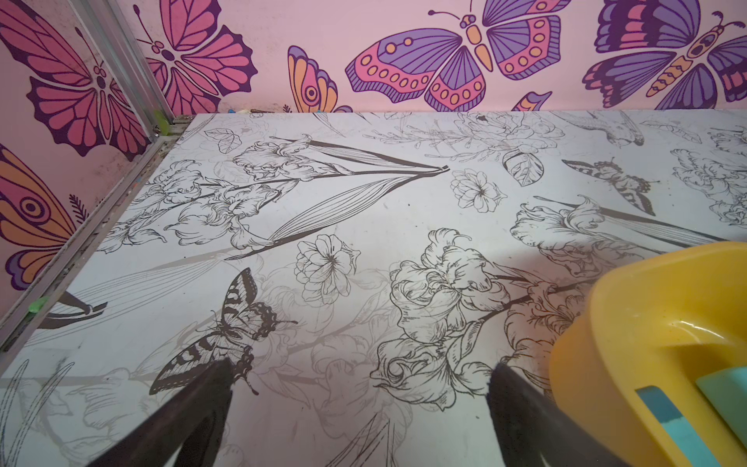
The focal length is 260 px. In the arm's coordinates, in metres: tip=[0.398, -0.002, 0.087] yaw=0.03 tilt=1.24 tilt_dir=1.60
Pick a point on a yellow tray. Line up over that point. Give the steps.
Yellow tray: at (660, 331)
Where the gripper would land: (366, 425)
Error right in the picture ≈ 0.205 m
Error up in the picture ≈ 0.049 m
Picture right, in the arm's axes = (cos(yaw), sin(yaw)) = (cos(0.03), sin(0.03)) = (1.000, 0.030)
Picture up, in the arm's axes = (-sin(yaw), cos(yaw)) = (-0.030, 1.000)
Move = error right × picture right + error up × picture up = 0.205 × (1.000, 0.030) + 0.049 × (-0.030, 1.000) = (0.204, 0.055) m
Target = tip + move = (0.398, -0.002) + (0.204, 0.055) = (0.602, 0.053) m
Length of the move = √(0.204² + 0.055²) = 0.211 m
Lined up before the move (within 0.02 m)? 0.211 ≥ 0.02, so no
